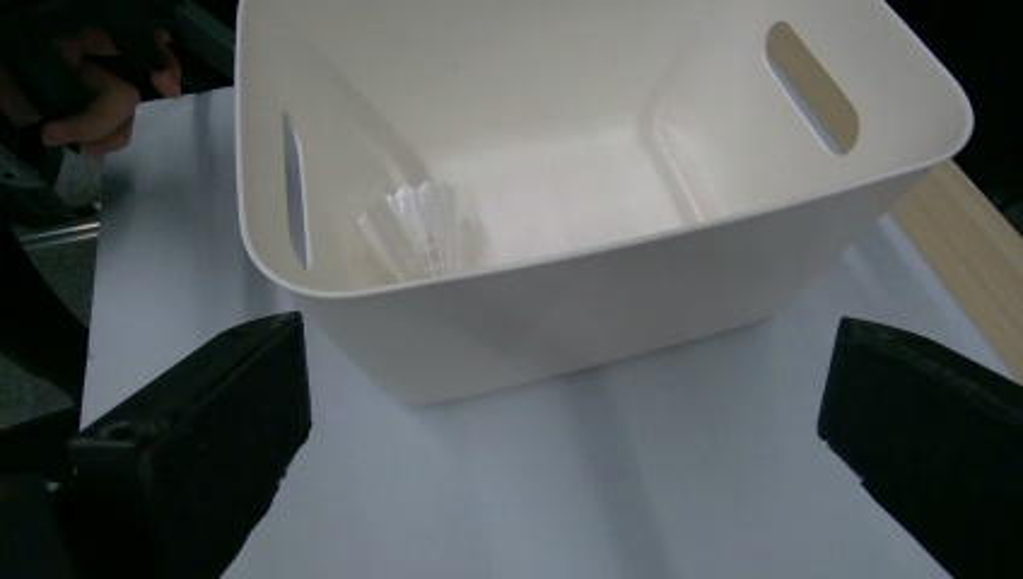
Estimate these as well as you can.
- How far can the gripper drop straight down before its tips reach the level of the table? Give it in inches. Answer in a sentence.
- The drop is 7.2 in.
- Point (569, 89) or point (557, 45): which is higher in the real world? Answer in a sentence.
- Point (557, 45) is higher.
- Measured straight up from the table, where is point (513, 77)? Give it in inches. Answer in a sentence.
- It's 2.2 in up.
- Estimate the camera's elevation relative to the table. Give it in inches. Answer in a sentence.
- The camera is at 11.2 in.
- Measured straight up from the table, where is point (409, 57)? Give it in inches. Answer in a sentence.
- It's 3.3 in up.
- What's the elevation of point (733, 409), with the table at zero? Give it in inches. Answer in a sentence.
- It's 0.0 in up.
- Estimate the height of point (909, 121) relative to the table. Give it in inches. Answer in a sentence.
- Its height is 5.1 in.
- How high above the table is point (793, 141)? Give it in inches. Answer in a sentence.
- Its height is 2.9 in.
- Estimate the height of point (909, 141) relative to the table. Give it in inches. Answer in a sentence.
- It's 4.9 in up.
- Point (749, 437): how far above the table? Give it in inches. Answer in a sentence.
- It's 0.0 in up.
